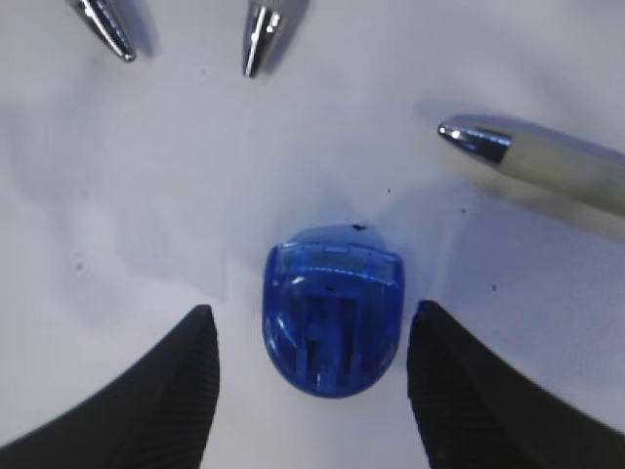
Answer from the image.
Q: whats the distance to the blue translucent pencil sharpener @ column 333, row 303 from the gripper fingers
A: approx. 7 millimeters
